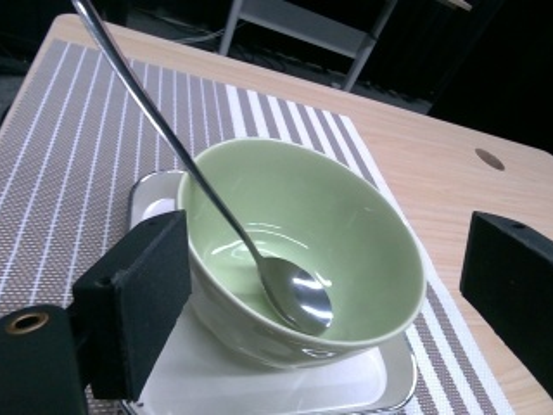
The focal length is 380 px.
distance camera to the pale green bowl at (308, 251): 232mm
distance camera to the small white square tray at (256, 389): 174mm
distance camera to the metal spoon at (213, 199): 170mm
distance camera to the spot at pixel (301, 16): 1820mm
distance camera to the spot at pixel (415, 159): 425mm
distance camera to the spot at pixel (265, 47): 2224mm
